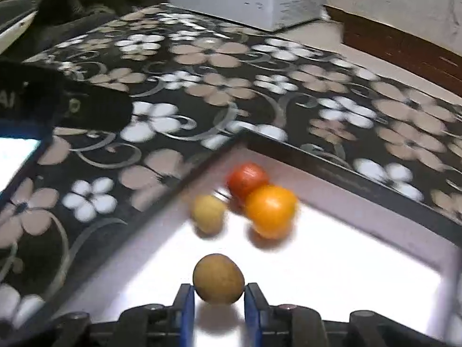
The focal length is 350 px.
If I flick the white tray seen at column 377, row 246 sideways toward whichever left-or-right border of the image is farthest, does it go left or right? Return JSON.

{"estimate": "left"}

If your eyes travel down the frame, which of the brown fruit seen at column 218, row 278 or the red fruit seen at column 248, row 180 is the final one they meet? Return JSON.

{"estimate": "the brown fruit"}

When rendering a z-buffer whose values increase with distance from the camera, which has the larger value, the brown fruit seen at column 218, row 278 or the red fruit seen at column 248, row 180? Return JSON.

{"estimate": "the red fruit"}

Would the camera flash's light be stronger by the time it reached the yellowish fruit seen at column 209, row 213 than at the brown fruit seen at column 218, row 278? Return JSON.

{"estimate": "no"}

